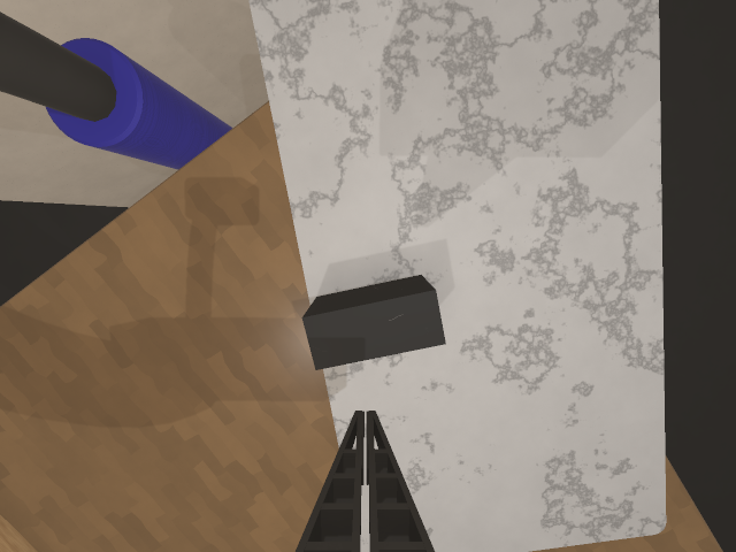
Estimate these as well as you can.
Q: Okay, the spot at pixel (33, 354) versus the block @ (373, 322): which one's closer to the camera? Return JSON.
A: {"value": "block @ (373, 322)"}
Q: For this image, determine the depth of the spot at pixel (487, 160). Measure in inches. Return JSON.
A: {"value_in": 12.3}
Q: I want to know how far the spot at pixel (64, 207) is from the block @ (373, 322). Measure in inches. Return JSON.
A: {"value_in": 50.3}
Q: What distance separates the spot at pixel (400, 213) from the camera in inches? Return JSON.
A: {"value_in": 12.7}
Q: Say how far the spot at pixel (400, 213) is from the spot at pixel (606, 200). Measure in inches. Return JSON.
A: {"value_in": 8.0}
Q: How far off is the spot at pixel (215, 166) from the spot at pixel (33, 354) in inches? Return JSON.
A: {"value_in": 11.3}
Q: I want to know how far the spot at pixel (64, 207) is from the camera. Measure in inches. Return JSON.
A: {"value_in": 41.1}
